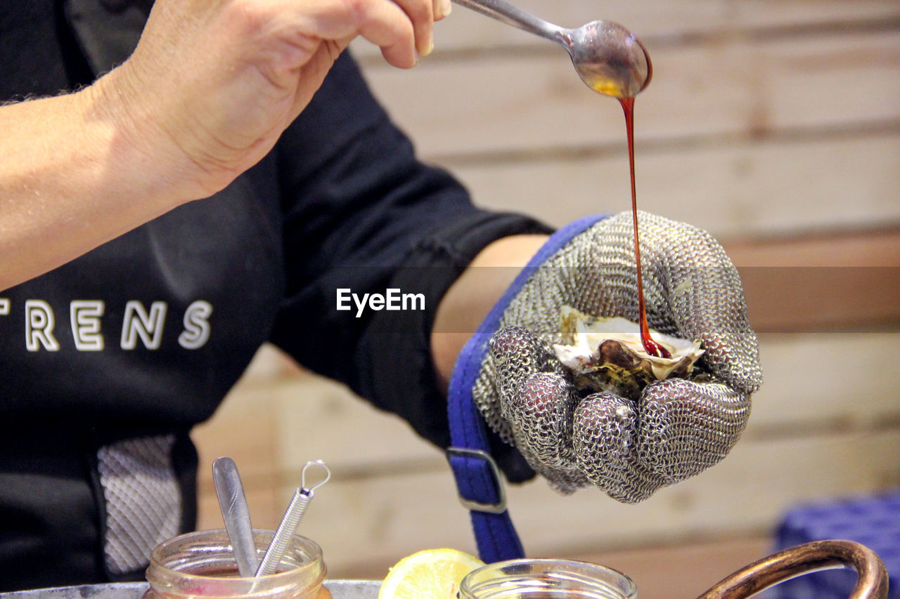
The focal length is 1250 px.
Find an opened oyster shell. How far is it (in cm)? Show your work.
Position in the image: (617, 354)
Edge pixels: (555, 343), (693, 369)
Size in the image = √((693 − 555)² + (369 − 343)²) = 140 px
Actual size ≈ 7.2 cm
Distance = focal length × actual size ÷ size in the image = 1250 × 7.2 ÷ 140 = 64.3 cm
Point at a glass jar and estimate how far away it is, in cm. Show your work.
Position in the image: (545, 581)
Edge pixels: (463, 579), (633, 583)
Size in the image = √((633 − 463)² + (583 − 579)²) = 170 px
Actual size ≈ 7.6 cm
Distance = focal length × actual size ÷ size in the image = 1250 × 7.6 ÷ 170 = 55.9 cm
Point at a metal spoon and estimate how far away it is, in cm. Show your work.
Position in the image: (235, 515)
Edge pixels: (221, 458), (250, 576)
Size in the image = √((250 − 221)² + (576 − 458)²) = 122 px
Actual size ≈ 5.6 cm
Distance = focal length × actual size ÷ size in the image = 1250 × 5.6 ÷ 122 = 57.4 cm
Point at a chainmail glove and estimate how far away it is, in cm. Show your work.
Position in the image: (607, 417)
Edge pixels: (537, 471), (718, 245)
Size in the image = √((718 − 537)² + (471 − 245)²) = 290 px
Actual size ≈ 14.8 cm
Distance = focal length × actual size ÷ size in the image = 1250 × 14.8 ÷ 290 = 63.8 cm
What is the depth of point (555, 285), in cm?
71.4
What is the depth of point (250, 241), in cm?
82.9
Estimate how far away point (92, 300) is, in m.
0.746
